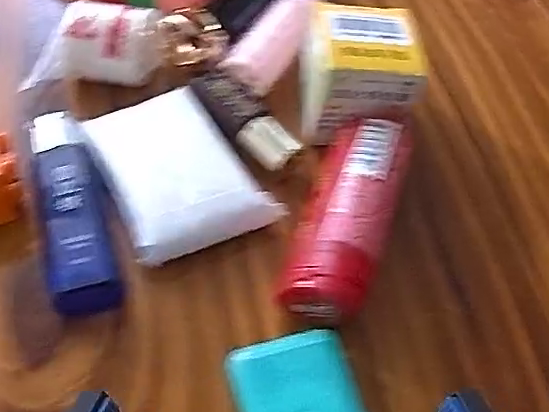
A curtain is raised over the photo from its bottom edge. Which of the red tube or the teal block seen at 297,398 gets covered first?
the teal block
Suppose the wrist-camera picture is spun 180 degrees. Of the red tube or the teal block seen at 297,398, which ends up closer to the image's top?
the teal block
